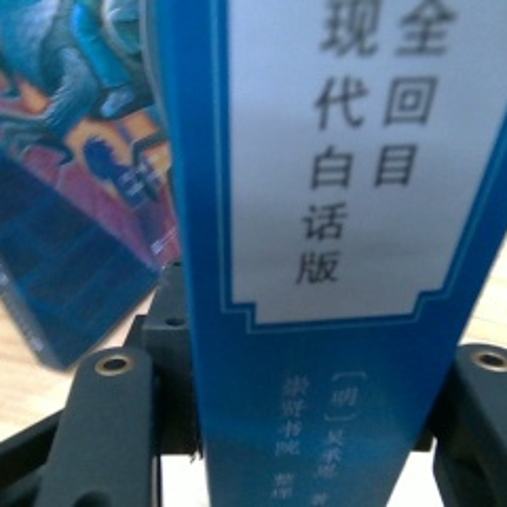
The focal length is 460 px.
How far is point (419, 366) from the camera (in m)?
0.060
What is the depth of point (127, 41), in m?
0.201
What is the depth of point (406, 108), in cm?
3.9
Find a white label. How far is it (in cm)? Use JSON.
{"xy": [374, 81], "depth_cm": 3.8}
